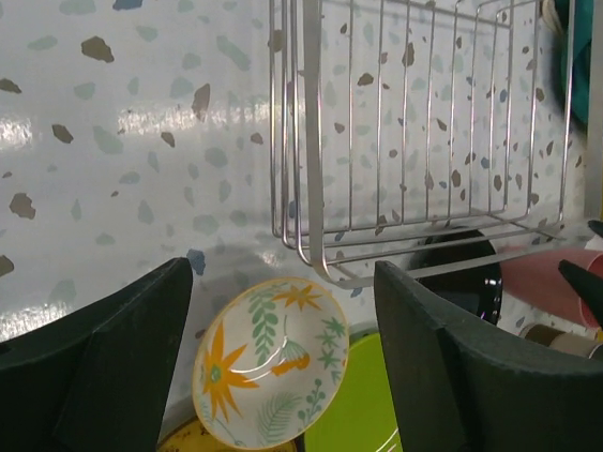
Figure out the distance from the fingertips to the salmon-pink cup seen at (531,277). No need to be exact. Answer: Distance is 401 millimeters.
